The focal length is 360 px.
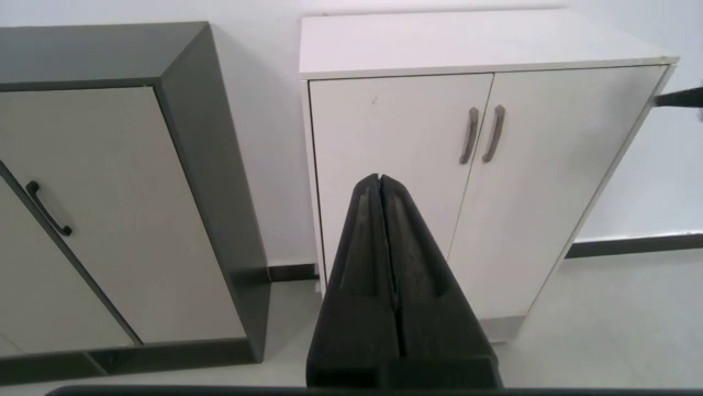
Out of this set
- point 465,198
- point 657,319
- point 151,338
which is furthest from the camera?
point 657,319

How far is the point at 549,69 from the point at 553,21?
219mm

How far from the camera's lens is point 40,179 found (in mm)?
564

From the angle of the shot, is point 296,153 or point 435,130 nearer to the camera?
point 435,130

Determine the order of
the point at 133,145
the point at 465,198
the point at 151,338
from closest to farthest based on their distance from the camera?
the point at 133,145, the point at 465,198, the point at 151,338

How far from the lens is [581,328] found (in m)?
1.10

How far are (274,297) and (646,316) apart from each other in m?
1.20

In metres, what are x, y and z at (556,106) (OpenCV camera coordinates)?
(0.332, -0.158, 0.579)

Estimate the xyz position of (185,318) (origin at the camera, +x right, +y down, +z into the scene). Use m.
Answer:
(-0.391, 0.270, 0.834)

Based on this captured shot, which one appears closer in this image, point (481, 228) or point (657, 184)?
point (481, 228)

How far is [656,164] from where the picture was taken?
1075 millimetres

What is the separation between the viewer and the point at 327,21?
69.1 centimetres

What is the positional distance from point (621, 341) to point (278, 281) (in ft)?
3.57

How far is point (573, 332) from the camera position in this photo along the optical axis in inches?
43.02

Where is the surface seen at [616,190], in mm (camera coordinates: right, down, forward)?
(850, -40, 1141)

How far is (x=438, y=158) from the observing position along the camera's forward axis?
24.71 inches

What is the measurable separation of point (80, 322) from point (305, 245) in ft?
1.94

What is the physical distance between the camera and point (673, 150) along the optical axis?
1040mm

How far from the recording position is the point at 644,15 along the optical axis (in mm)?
774

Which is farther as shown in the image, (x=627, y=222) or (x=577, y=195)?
(x=627, y=222)

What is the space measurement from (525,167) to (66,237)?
33.44 inches

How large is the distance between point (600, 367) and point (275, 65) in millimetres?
1197

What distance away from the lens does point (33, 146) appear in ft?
1.73
